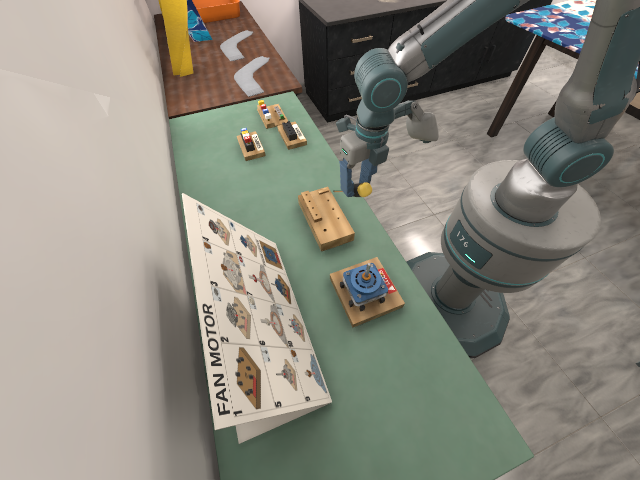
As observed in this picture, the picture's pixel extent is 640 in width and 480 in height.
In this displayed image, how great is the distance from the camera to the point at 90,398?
1.021 feet

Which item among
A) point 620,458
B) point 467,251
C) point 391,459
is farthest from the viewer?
point 620,458

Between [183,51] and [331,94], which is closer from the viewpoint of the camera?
[183,51]

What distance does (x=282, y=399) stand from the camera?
463mm

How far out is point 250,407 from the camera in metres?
0.400

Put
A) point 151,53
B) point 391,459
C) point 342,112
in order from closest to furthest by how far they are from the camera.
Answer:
point 391,459 < point 151,53 < point 342,112

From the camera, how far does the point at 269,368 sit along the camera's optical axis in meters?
0.480

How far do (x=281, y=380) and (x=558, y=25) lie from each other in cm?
244.8

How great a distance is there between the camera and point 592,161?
23.93 inches

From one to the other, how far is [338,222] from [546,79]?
3314 mm

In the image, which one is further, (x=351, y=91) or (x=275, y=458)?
(x=351, y=91)

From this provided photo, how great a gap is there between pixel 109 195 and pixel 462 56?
2896 mm

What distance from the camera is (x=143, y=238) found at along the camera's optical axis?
592 millimetres

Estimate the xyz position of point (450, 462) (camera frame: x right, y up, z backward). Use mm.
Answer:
(238, -406, -523)

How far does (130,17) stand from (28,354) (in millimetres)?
1533

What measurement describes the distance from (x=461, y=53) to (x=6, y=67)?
114.90 inches

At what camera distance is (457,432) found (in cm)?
54.9

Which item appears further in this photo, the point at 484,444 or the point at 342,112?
the point at 342,112

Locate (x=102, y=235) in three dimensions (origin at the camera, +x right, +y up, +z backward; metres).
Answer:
(-0.336, 0.007, -0.442)

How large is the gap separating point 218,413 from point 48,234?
0.291 metres

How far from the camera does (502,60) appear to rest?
2.620 metres

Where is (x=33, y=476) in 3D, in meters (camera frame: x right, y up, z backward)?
(-0.227, -0.188, -0.227)

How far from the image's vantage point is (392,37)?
208.9 centimetres
